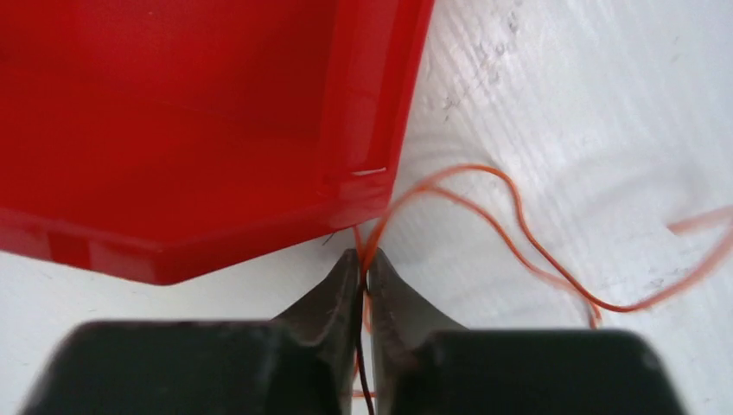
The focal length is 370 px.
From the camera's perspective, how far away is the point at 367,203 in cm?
9.9

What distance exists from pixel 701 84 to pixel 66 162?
0.179 m

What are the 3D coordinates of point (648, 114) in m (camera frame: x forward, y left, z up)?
(0.125, -0.095, 0.033)

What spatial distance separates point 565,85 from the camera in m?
0.123

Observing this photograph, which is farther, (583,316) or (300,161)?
(583,316)

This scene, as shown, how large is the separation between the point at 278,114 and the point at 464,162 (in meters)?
0.068

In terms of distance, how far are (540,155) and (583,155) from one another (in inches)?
0.58

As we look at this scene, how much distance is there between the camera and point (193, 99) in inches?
5.04

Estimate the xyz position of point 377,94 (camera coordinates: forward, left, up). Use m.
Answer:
(0.087, -0.002, 0.027)

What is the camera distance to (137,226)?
65mm

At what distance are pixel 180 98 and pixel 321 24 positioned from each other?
5.5cm

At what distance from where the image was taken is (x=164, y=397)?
29 mm

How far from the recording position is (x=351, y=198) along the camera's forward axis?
9.3cm

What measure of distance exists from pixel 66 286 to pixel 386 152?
17.2cm

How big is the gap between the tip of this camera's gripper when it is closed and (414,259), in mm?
22

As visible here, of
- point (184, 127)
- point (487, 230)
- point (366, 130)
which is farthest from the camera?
point (487, 230)

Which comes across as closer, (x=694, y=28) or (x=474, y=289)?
(x=694, y=28)

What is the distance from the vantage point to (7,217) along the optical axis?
0.203ft

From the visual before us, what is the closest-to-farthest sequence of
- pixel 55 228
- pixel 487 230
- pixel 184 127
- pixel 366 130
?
pixel 55 228, pixel 366 130, pixel 184 127, pixel 487 230

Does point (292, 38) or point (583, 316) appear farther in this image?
point (583, 316)

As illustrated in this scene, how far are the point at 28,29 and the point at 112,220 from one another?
0.367ft

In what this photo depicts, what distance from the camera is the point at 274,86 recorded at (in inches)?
4.88

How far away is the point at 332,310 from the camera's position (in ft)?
0.281

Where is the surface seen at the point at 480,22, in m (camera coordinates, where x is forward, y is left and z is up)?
(0.117, -0.036, 0.059)

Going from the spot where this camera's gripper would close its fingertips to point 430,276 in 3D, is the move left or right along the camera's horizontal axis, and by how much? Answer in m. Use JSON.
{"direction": "right", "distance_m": 0.028}

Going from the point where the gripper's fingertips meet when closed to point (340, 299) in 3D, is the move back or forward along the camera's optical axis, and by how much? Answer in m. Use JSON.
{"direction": "back", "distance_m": 0.054}

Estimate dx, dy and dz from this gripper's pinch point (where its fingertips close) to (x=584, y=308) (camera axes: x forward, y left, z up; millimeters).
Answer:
(9, -94, -24)
